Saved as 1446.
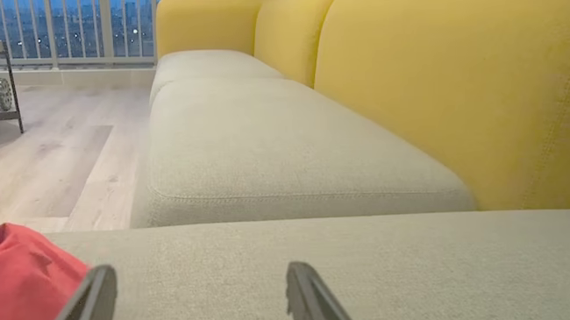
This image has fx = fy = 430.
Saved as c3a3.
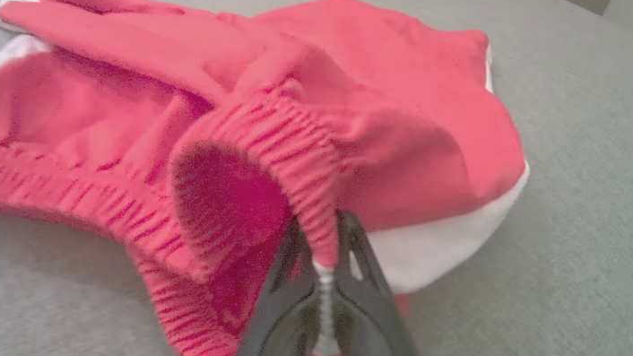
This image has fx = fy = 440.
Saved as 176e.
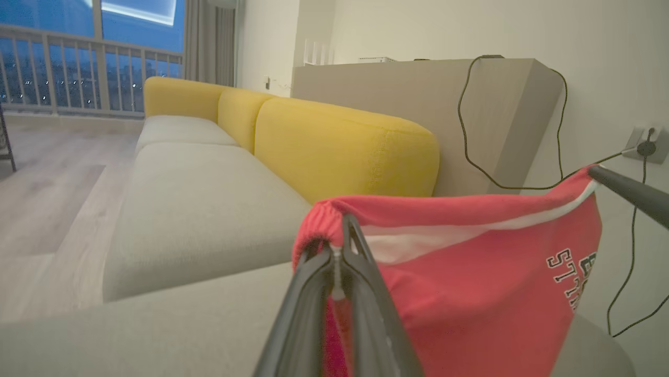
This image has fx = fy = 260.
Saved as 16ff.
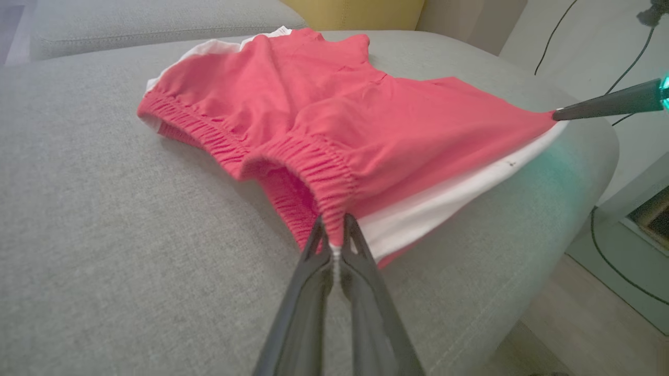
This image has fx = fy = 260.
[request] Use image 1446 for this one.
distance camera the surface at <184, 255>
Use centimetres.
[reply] 39.4 centimetres
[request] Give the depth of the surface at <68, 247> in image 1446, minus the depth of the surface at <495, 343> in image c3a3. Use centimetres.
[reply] 22.8 centimetres
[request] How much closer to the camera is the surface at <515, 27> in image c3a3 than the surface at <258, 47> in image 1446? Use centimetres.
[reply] 195.4 centimetres
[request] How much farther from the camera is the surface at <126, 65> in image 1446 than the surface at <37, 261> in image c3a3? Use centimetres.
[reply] 309.3 centimetres
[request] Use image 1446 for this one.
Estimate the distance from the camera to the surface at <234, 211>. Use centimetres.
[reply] 64.7 centimetres
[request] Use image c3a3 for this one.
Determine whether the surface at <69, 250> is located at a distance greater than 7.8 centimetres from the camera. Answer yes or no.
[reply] Yes
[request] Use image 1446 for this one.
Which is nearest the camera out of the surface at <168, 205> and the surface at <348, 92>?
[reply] The surface at <168, 205>
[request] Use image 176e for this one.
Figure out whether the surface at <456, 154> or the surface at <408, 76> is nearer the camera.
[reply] The surface at <456, 154>
